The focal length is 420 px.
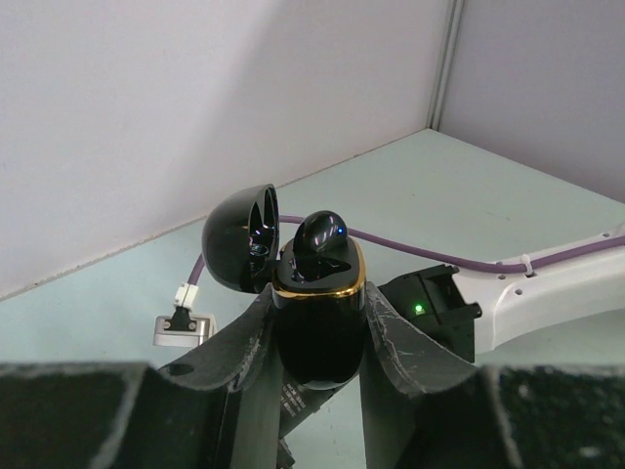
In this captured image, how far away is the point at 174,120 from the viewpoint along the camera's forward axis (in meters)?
0.631

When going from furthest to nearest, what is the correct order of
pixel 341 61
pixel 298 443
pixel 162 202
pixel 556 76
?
pixel 556 76
pixel 341 61
pixel 162 202
pixel 298 443

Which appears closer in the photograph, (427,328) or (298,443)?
(427,328)

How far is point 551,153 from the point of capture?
920 mm

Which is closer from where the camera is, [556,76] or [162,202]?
[162,202]

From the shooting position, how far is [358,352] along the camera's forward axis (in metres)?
0.107

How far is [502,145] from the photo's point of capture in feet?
3.273

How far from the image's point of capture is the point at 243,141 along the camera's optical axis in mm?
731

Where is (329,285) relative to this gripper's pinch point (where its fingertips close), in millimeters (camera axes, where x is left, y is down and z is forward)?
(0, -7, -51)

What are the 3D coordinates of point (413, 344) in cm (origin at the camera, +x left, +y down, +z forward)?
(-2.1, 2.3, 8.8)

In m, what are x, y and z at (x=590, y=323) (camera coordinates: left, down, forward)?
(-0.376, 0.121, 0.548)

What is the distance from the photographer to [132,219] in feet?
2.158

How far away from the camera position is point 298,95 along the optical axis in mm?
766

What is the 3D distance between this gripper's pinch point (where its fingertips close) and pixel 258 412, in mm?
72

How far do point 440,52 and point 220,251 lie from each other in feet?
3.464

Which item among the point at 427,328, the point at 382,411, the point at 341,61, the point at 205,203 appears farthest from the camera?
the point at 341,61

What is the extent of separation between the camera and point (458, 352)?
320 mm

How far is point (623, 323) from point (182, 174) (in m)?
0.680

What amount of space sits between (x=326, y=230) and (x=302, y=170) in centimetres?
76.2

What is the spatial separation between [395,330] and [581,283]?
0.295 metres

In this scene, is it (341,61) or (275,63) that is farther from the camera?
(341,61)

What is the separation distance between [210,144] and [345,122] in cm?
31.7

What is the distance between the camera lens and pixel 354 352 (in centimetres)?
10.6

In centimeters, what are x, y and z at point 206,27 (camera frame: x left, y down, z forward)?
(15.0, -29.3, 60.0)

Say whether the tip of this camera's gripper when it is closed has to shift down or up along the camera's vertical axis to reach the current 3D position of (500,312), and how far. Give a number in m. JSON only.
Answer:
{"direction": "down", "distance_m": 0.042}

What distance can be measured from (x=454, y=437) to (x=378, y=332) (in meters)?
0.053

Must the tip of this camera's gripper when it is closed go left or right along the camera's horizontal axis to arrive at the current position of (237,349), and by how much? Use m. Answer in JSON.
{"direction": "left", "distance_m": 0.020}
